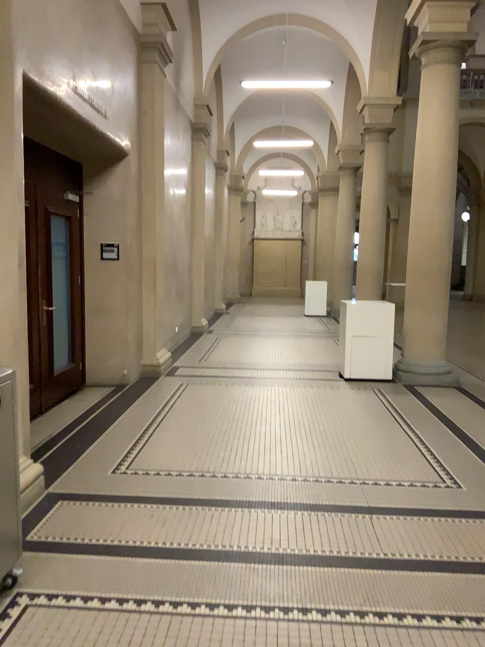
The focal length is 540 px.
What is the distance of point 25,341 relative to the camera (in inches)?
134

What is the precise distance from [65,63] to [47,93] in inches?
17.4

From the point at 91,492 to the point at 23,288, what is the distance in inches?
53.4

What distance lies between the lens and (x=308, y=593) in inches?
95.0

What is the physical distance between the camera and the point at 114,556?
8.78 ft

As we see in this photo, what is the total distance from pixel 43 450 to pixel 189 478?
1297 mm

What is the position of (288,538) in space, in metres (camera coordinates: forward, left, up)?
(2.94, -0.24, -1.18)

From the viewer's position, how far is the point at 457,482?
146 inches

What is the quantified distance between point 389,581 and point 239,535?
0.84 metres

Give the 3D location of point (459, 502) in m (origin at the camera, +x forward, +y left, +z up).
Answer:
(3.48, -1.40, -1.17)

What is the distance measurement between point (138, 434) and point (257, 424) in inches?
42.3

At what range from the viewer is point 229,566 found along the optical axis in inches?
103

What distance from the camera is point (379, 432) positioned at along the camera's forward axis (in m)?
4.75

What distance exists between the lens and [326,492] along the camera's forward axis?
3482 mm

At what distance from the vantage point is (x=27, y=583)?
8.05 feet

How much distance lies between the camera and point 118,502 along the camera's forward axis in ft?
10.8

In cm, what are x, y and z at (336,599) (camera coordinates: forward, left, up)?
(239, -41, -123)
